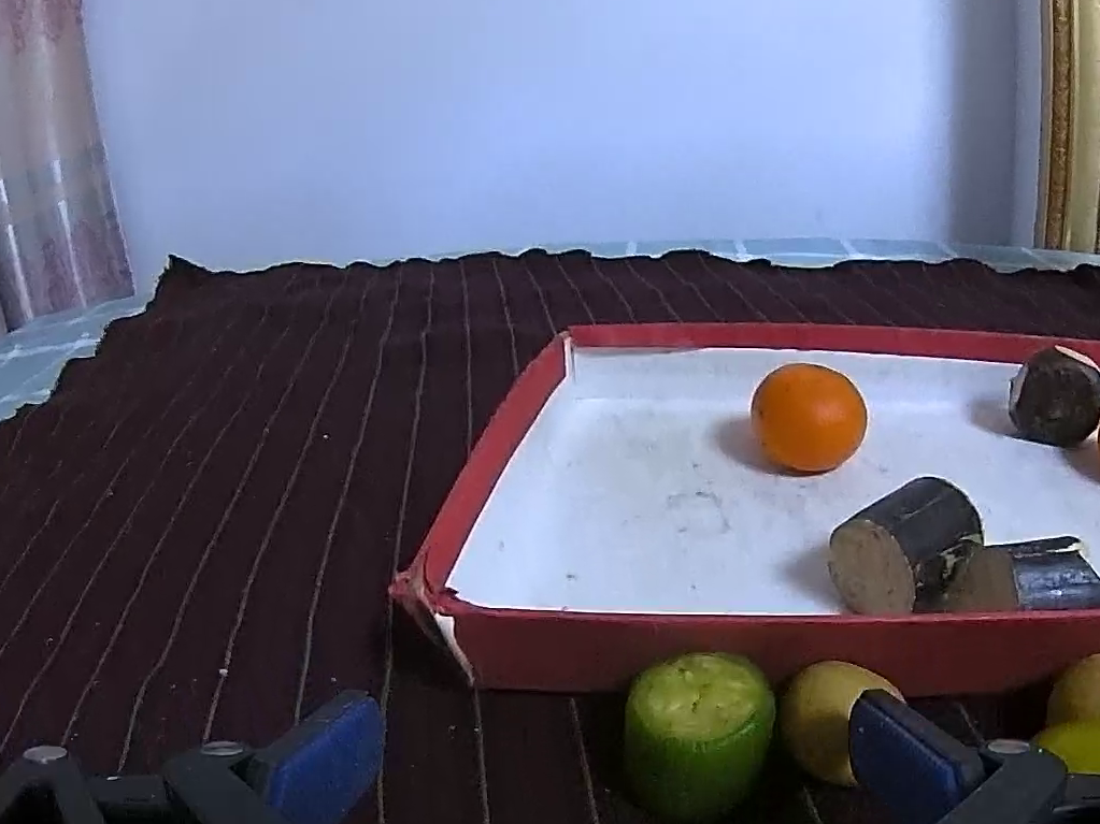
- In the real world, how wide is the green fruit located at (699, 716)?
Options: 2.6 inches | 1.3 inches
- 1.3 inches
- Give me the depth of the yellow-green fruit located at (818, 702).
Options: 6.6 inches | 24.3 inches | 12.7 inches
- 6.6 inches
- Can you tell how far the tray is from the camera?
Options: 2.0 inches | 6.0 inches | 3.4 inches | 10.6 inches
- 10.6 inches
